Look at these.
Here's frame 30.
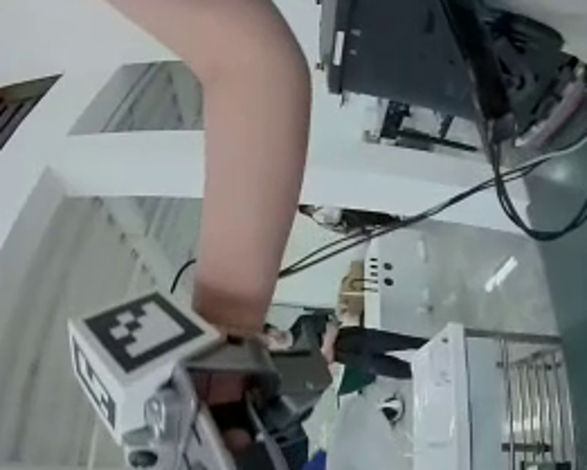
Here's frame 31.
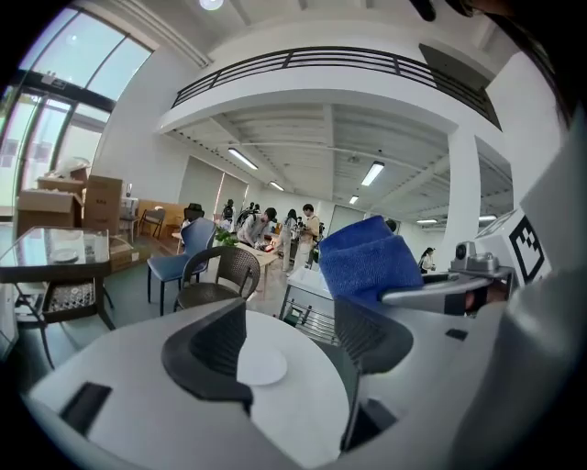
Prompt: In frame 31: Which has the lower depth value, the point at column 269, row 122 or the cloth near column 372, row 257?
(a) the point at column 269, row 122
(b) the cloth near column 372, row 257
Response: b

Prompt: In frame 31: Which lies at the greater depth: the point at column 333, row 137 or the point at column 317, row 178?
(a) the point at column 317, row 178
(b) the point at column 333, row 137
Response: a

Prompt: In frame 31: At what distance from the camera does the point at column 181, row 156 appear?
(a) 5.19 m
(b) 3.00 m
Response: b

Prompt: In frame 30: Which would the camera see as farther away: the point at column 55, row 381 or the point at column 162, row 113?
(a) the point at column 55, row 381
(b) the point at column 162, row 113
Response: b

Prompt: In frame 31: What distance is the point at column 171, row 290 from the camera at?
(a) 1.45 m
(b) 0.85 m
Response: a

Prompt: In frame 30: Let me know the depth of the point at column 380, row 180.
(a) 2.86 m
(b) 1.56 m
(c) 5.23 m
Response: b

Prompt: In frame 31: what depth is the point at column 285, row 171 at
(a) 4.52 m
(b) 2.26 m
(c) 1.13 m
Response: a

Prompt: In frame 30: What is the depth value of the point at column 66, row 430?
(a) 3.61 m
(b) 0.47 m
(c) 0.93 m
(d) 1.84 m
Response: d

